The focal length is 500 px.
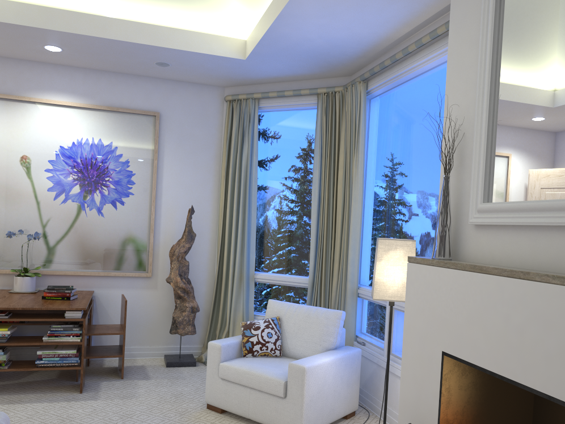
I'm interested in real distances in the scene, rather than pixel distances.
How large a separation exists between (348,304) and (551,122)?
2.38 m

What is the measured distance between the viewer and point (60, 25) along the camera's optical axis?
3526mm

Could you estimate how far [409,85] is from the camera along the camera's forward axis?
3422 millimetres

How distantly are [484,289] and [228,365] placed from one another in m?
1.89

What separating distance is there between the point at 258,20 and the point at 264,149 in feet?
3.76

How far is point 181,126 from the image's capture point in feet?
15.0

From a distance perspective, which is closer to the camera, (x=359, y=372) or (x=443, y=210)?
(x=443, y=210)

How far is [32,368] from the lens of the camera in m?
3.36

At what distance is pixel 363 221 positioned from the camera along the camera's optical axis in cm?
394

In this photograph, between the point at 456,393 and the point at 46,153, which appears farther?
the point at 46,153

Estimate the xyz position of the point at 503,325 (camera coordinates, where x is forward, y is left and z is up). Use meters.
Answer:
(1.65, -0.73, -0.38)

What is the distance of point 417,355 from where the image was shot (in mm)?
2107

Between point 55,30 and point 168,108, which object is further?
point 168,108

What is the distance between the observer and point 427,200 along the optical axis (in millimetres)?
3119

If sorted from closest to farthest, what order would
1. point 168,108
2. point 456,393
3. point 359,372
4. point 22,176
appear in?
point 456,393 < point 359,372 < point 22,176 < point 168,108

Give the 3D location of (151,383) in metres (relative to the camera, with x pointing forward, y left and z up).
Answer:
(3.73, 0.99, -1.30)

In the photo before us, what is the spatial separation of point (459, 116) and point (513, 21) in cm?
41

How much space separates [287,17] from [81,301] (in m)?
2.49

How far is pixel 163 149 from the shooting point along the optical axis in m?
4.53

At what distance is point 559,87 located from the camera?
1624mm

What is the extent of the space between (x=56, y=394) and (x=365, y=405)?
2149 mm

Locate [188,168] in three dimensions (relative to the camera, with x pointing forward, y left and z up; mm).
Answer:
(4592, 859, 390)

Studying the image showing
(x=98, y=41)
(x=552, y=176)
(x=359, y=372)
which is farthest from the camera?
(x=98, y=41)
